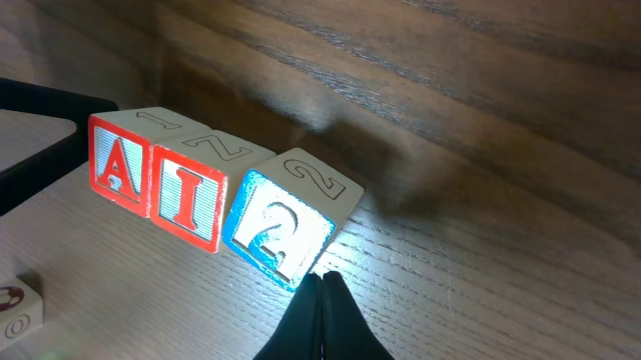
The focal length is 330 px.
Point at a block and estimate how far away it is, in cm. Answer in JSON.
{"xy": [296, 198], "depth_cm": 8.6}
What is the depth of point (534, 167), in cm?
9.1
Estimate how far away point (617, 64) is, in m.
0.078
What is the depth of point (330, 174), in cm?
10.7
